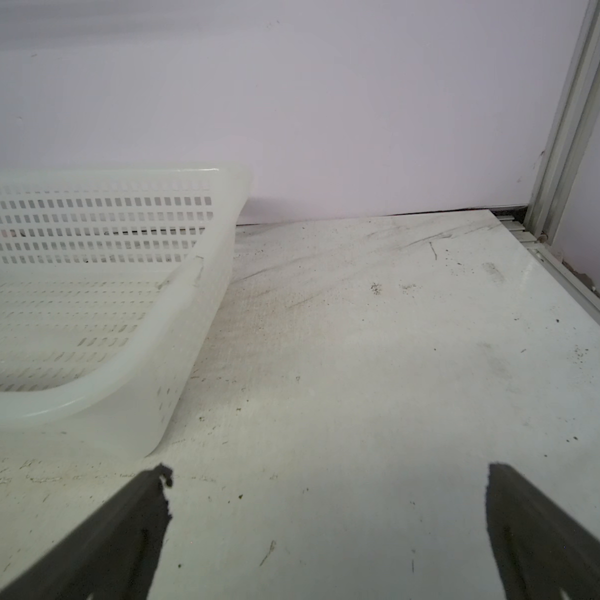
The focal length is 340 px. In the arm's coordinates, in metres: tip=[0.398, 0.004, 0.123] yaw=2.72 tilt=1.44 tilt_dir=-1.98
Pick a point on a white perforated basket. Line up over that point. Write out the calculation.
White perforated basket: at (34, 288)
Where the gripper would land: below the image
Gap right in the image: about -0.313 m
Gap up in the image: about 0.245 m
Image right, in the arm's axes = (cos(yaw), sin(yaw)) = (cos(2.72), sin(2.72)) = (-0.912, 0.409)
Image up, in the arm's axes = (-sin(yaw), cos(yaw)) = (-0.409, -0.912)
Move = gap right * image right + gap up * image up = -0.313 * (-0.912, 0.409) + 0.245 * (-0.409, -0.912) = (0.185, -0.351) m
New position = tip + move = (0.398, 0.004) + (0.185, -0.351) = (0.583, -0.347) m
Length of the move = sqrt(0.185^2 + (-0.351)^2) = 0.397 m
Already lined up (within 0.02 m)? 0.397 >= 0.02, so no
